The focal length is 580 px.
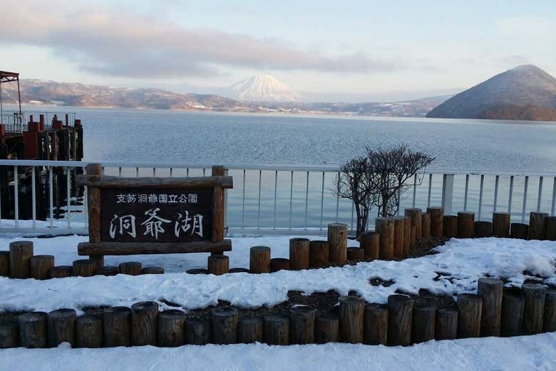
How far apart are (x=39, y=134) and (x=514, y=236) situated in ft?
89.7

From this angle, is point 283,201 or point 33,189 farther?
point 283,201

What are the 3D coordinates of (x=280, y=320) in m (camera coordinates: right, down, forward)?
(0.02, 1.04, 4.49)

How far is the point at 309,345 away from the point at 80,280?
2317mm

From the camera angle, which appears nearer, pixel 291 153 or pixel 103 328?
pixel 103 328

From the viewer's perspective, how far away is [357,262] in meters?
6.16

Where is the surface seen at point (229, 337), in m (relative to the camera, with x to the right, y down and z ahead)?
(-0.37, 1.17, 4.48)

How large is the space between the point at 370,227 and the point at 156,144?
43.2 m

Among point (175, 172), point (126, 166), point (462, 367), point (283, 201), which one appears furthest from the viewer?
point (175, 172)

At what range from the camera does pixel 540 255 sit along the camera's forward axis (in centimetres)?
601

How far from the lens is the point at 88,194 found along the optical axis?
6172 millimetres

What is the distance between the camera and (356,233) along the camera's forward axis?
26.8 feet

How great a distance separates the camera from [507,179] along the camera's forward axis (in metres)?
29.7

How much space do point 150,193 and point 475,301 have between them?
11.1ft

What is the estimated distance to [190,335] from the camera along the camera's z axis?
4.46m

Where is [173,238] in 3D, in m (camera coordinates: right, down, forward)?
(-1.10, 0.56, 6.17)

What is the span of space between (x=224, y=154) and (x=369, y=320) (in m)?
40.5

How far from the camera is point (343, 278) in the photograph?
5547mm

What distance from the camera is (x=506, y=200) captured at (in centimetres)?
2375

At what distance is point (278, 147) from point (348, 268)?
157ft

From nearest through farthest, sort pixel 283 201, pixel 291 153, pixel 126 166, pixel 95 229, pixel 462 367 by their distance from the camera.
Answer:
pixel 462 367, pixel 95 229, pixel 126 166, pixel 283 201, pixel 291 153

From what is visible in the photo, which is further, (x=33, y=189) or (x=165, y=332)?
(x=33, y=189)

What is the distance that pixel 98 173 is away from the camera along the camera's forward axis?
6172 millimetres
